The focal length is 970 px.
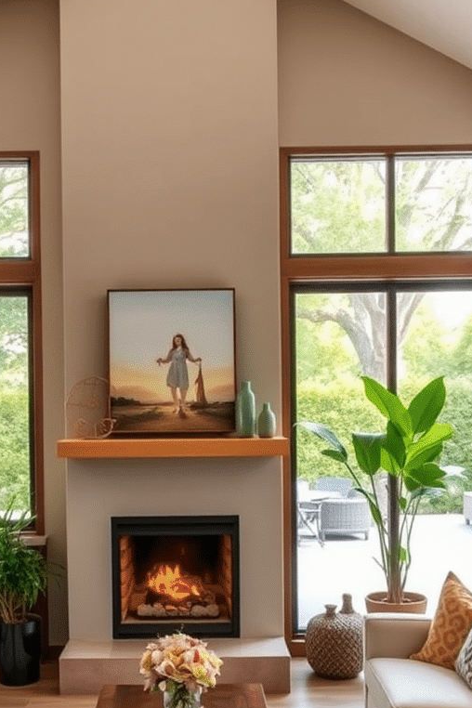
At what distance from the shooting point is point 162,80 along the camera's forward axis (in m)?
6.09

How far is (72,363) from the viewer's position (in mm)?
5955

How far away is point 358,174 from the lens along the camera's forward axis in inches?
255

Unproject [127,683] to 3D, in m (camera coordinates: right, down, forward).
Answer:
(-0.62, 1.88, 5.35)

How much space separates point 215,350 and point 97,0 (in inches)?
89.1

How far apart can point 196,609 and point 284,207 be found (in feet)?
8.63

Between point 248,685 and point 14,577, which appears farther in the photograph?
point 14,577

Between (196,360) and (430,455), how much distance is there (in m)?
1.51

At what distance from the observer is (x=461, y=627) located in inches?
171

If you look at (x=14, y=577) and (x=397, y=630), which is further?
(x=14, y=577)

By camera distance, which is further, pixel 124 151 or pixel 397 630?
pixel 124 151

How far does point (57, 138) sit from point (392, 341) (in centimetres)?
256

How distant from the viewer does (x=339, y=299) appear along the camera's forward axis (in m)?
6.44

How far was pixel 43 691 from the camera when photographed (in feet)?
17.9

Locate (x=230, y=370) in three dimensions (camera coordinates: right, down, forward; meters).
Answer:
(-0.03, 0.10, 5.94)

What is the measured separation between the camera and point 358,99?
21.2 feet

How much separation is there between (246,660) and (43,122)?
3.67m

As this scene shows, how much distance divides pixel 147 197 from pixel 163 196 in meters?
0.10

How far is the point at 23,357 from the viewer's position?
20.9 ft

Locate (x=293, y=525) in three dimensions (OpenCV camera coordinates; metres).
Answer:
(0.37, 1.13, 6.29)

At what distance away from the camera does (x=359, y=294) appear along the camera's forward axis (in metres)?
6.44
